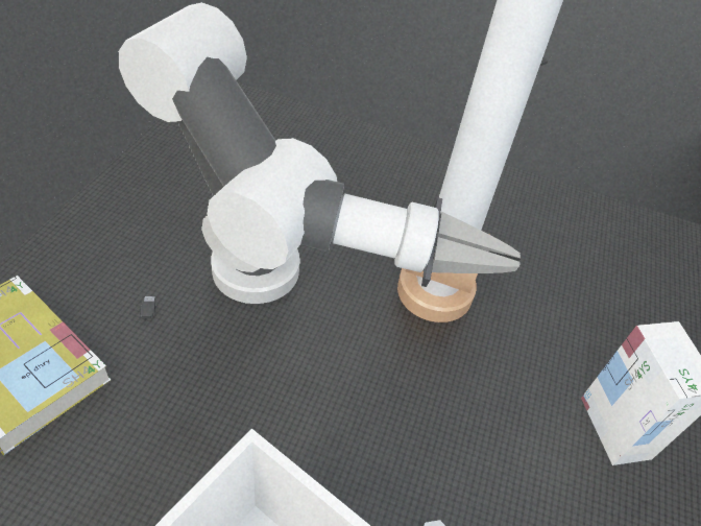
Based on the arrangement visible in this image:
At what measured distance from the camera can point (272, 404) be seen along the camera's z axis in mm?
793

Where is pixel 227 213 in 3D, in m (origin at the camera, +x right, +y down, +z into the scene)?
(-0.128, -0.052, 0.631)

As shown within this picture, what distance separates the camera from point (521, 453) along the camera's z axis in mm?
780

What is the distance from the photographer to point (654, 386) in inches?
27.13

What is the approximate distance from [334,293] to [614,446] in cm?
44.5

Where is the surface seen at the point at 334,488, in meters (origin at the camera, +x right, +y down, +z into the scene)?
(-0.020, 0.274, 0.726)

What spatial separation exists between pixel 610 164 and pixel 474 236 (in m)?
1.896

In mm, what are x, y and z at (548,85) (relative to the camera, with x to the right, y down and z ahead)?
(890, -801, 2670)

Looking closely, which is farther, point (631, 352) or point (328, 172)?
point (631, 352)

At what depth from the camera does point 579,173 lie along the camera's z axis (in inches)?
88.61

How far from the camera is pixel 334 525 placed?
0.566 metres

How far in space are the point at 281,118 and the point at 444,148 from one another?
33.9cm

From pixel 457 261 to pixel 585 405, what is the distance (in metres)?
0.347

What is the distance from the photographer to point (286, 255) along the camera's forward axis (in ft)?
2.063

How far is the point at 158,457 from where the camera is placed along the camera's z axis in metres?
0.731

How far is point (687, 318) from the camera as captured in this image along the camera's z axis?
0.967 m

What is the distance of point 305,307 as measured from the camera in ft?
2.971

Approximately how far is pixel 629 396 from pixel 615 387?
2.7 cm

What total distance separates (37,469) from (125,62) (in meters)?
0.483
